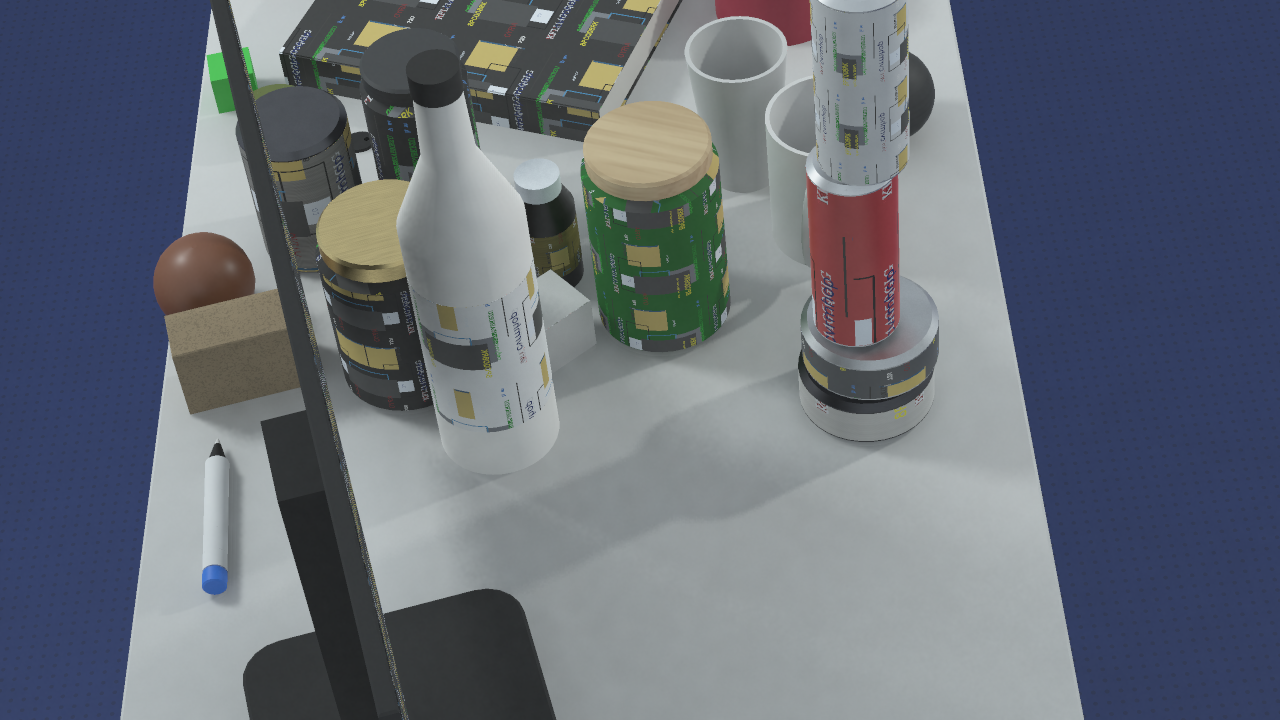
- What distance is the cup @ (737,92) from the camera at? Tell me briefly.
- Depth: 1.68 metres.
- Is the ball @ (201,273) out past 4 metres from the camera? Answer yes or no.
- No.
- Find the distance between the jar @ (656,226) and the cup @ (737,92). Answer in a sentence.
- It's about 0.15 metres.
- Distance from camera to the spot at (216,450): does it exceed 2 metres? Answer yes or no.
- No.
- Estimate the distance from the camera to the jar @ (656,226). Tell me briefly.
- About 1.57 metres from the camera.
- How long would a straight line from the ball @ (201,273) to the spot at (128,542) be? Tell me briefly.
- Looks like 1.07 metres.
